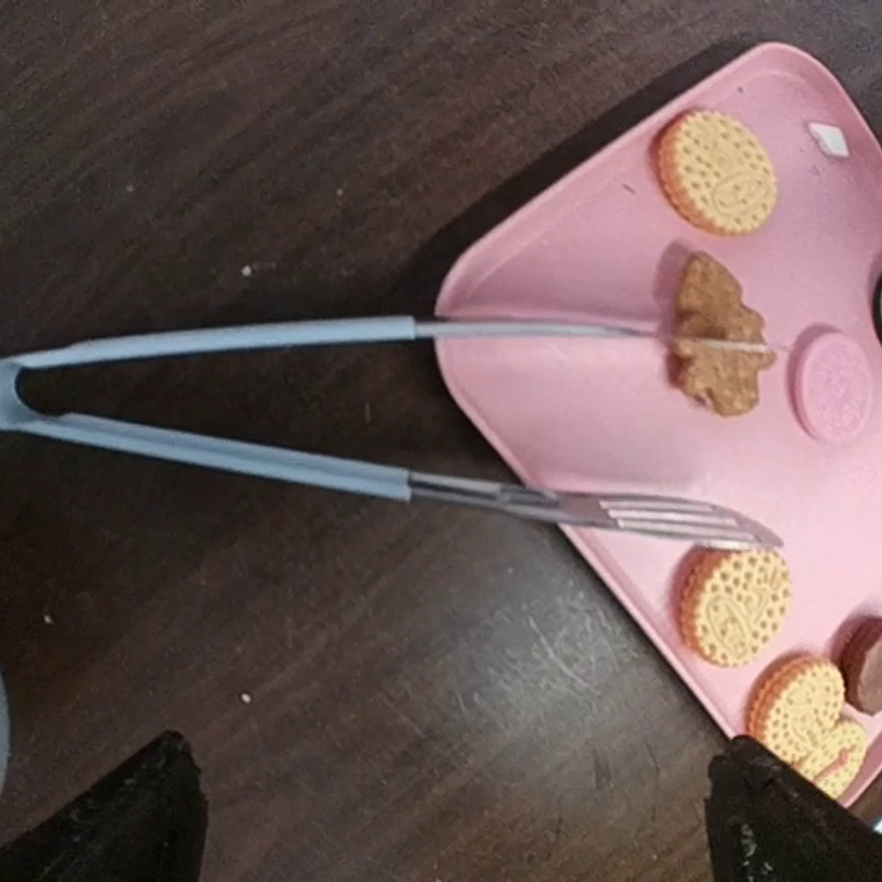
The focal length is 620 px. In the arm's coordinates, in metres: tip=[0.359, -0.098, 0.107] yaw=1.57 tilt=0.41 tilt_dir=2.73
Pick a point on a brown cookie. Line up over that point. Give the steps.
Brown cookie: at (877, 662)
Going straight down, the gripper lands at: (402, 613)
Error right in the image ≈ 0.200 m
Error up in the image ≈ -0.040 m
Image right, in the arm's axes = (cos(yaw), sin(yaw)) = (cos(1.57), sin(1.57)) = (0.001, 1.000)
Image up, in the arm's axes = (-sin(yaw), cos(yaw)) = (-1.000, 0.001)
Move = error right × image right + error up × image up = 0.200 × (0.001, 1.000) + (-0.040) × (-1.000, 0.001) = (0.040, 0.200) m
Goal = tip + move = (0.359, -0.098) + (0.040, 0.200) = (0.399, 0.102) m
Distance to move = √(0.040² + 0.200²) = 0.204 m
Lined up to begin with (within 0.02 m)? 0.204 ≥ 0.02, so no
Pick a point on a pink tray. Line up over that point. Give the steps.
Pink tray: at (583, 414)
Going straight down, the gripper lands at: (402, 613)
Error right in the image ≈ 0.058 m
Error up in the image ≈ 0.063 m
Image right, in the arm's axes = (cos(yaw), sin(yaw)) = (cos(1.57), sin(1.57)) = (0.001, 1.000)
Image up, in the arm's axes = (-sin(yaw), cos(yaw)) = (-1.000, 0.001)
Move = error right × image right + error up × image up = 0.058 × (0.001, 1.000) + 0.063 × (-1.000, 0.001) = (-0.063, 0.058) m
Goal = tip + move = (0.359, -0.098) + (-0.063, 0.058) = (0.296, -0.040) m
Distance to move = √((-0.063)² + 0.058²) = 0.086 m
Lined up to begin with (within 0.02 m)? 0.086 ≥ 0.02, so no
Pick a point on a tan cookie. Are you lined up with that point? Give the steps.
Tan cookie: at (737, 592)
Going straight down, the gripper lands at: (402, 613)
Error right in the image ≈ 0.118 m
Error up in the image ≈ 0.001 m
Image right, in the arm's axes = (cos(yaw), sin(yaw)) = (cos(1.57), sin(1.57)) = (0.001, 1.000)
Image up, in the arm's axes = (-sin(yaw), cos(yaw)) = (-1.000, 0.001)
Move = error right × image right + error up × image up = 0.118 × (0.001, 1.000) + 0.001 × (-1.000, 0.001) = (-0.001, 0.118) m
Goal = tip + move = (0.359, -0.098) + (-0.001, 0.118) = (0.358, 0.020) m
Distance to move = √((-0.001)² + 0.118²) = 0.118 m
Lined up (within 0.02 m)? 0.118 ≥ 0.02, so no
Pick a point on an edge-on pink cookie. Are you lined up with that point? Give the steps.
Edge-on pink cookie: at (831, 375)
Going straight down, the gripper lands at: (402, 613)
Error right in the image ≈ 0.164 m
Error up in the image ≈ 0.080 m
Image right, in the arm's axes = (cos(yaw), sin(yaw)) = (cos(1.57), sin(1.57)) = (0.001, 1.000)
Image up, in the arm's axes = (-sin(yaw), cos(yaw)) = (-1.000, 0.001)
Move = error right × image right + error up × image up = 0.164 × (0.001, 1.000) + 0.080 × (-1.000, 0.001) = (-0.080, 0.164) m
Goal = tip + move = (0.359, -0.098) + (-0.080, 0.164) = (0.279, 0.066) m
Distance to move = √((-0.080)² + 0.164²) = 0.182 m
Lined up (within 0.02 m)? 0.182 ≥ 0.02, so no
